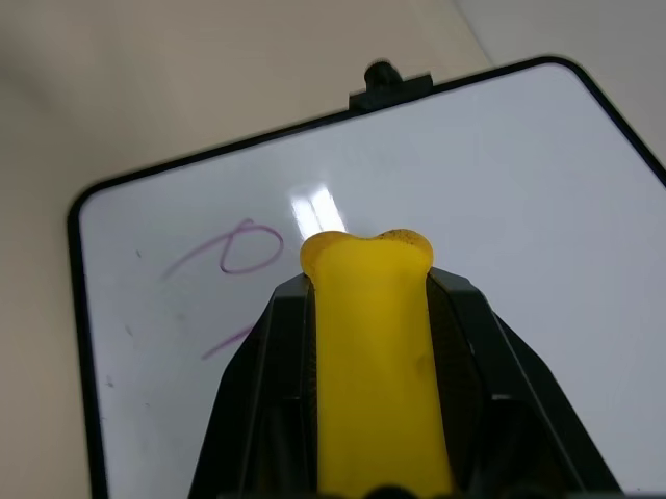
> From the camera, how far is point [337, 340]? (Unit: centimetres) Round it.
9 cm.
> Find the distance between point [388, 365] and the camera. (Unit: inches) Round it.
3 in.
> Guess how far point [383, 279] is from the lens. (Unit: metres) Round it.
0.09 m.
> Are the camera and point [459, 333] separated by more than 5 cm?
Yep.
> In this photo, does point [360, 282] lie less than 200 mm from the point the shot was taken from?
Yep.
